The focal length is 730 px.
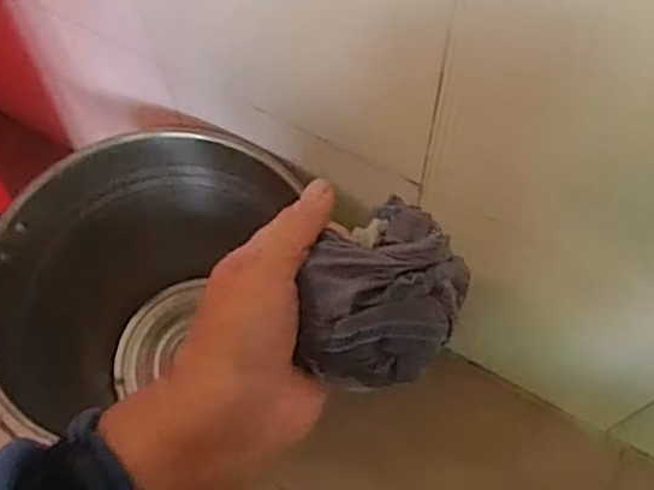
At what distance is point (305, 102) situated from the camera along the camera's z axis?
561 millimetres

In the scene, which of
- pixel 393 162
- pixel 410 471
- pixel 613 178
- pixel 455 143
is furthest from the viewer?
pixel 410 471

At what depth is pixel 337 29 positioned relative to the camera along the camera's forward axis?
468 millimetres

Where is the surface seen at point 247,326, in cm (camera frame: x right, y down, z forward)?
(-3.3, 3.3, 29.7)

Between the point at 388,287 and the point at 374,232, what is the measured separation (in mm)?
29

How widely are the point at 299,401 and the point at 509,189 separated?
10.78 inches

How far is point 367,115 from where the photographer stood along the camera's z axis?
1.742 feet

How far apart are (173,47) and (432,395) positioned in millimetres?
432

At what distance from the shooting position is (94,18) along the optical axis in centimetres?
62.0

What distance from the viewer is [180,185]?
0.71m

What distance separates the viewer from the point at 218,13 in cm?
52.0

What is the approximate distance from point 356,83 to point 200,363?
0.27m

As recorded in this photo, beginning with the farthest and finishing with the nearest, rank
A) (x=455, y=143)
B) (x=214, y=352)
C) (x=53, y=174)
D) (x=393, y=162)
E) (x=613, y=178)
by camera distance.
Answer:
(x=53, y=174), (x=393, y=162), (x=455, y=143), (x=613, y=178), (x=214, y=352)

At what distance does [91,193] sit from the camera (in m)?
0.67

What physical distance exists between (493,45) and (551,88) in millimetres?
42

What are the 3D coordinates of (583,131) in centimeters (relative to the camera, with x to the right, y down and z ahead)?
(15.1, -6.7, 43.5)

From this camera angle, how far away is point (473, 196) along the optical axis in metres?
0.56

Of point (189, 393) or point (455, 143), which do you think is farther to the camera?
point (455, 143)

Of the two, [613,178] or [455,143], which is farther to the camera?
[455,143]

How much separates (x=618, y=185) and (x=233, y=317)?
28.0 centimetres

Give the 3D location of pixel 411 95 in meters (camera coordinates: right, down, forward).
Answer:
(0.055, -0.098, 0.481)

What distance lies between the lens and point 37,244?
2.166 feet
